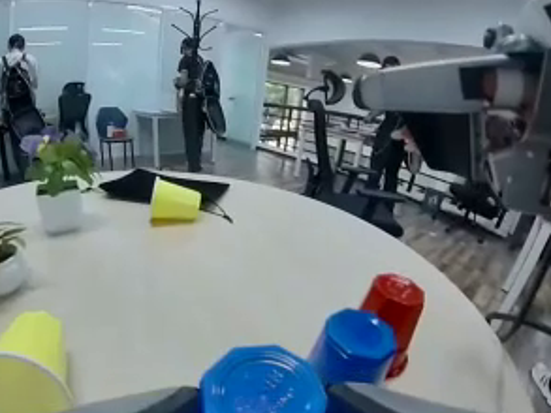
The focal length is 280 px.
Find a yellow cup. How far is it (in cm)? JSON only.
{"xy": [175, 201], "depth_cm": 44.4}
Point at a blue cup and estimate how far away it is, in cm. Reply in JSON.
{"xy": [354, 348], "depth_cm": 16.1}
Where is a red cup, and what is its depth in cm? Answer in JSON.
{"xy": [397, 299], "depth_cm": 21.4}
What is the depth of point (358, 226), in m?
0.556
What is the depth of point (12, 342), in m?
0.137
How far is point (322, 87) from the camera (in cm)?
135.4
